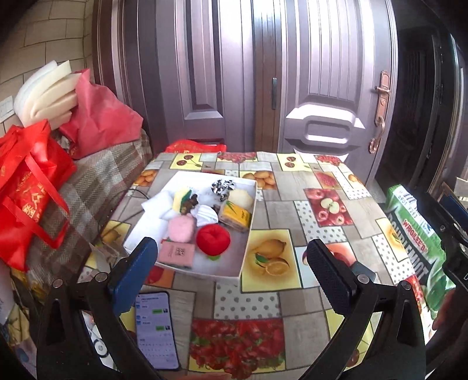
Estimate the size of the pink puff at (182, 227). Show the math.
Real size ≈ 6.2 cm
Edge pixels: (167, 226), (195, 229)
Apparent size = √((195 - 167)² + (229 - 226)²) = 28 px
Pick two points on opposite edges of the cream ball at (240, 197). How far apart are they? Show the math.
Real size ≈ 7.1 cm
Edge pixels: (230, 191), (252, 204)
Apparent size = √((252 - 230)² + (204 - 191)²) = 26 px
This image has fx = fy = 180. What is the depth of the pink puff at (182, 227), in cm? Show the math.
Depth = focal length × real size / apparent size = 180 × 6.2 / 28 = 39.9 cm
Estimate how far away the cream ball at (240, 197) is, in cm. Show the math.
Depth = focal length × real size / apparent size = 180 × 7.1 / 26 = 49.2 cm
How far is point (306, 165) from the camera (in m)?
0.664
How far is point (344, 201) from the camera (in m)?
0.499
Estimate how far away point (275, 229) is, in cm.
42.5
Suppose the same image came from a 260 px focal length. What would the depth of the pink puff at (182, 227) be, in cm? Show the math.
Depth = focal length × real size / apparent size = 260 × 6.2 / 28 = 57.6 cm
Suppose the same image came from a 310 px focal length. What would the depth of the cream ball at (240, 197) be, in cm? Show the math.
Depth = focal length × real size / apparent size = 310 × 7.1 / 26 = 84.7 cm
